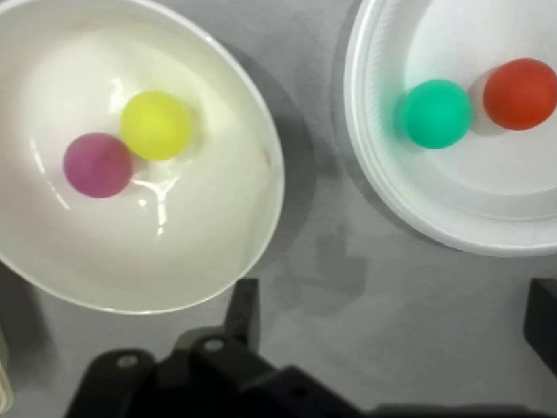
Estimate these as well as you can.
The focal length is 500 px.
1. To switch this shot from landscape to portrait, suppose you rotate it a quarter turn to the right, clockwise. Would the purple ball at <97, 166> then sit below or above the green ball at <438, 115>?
Above.
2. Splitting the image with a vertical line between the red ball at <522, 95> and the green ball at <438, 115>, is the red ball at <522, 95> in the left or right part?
Right.
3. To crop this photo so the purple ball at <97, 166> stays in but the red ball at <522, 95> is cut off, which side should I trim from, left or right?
Right.
